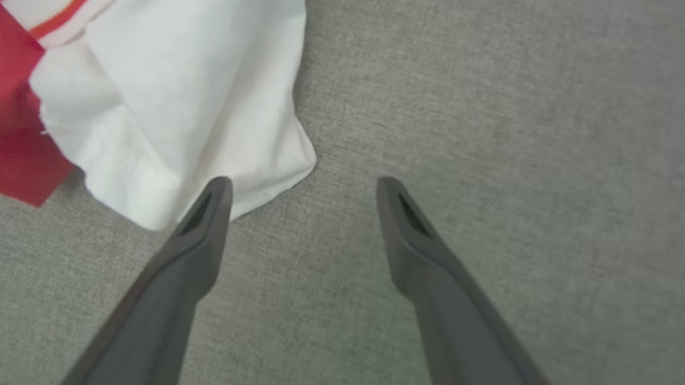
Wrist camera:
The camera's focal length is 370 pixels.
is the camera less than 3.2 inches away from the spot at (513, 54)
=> no
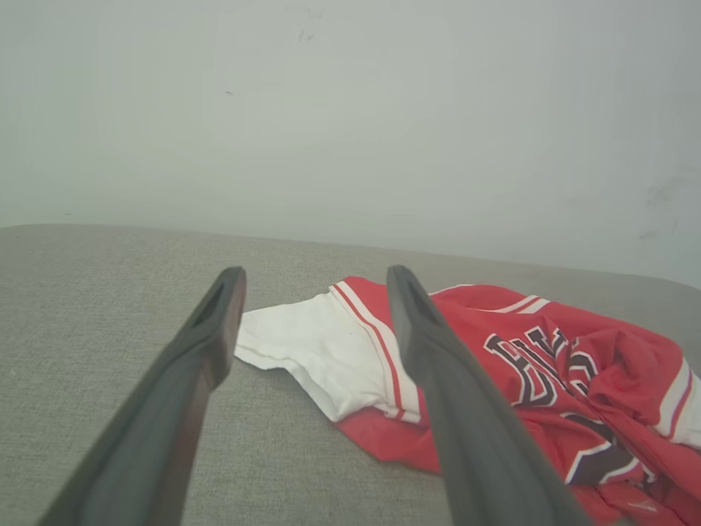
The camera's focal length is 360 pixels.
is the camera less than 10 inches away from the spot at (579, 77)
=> no
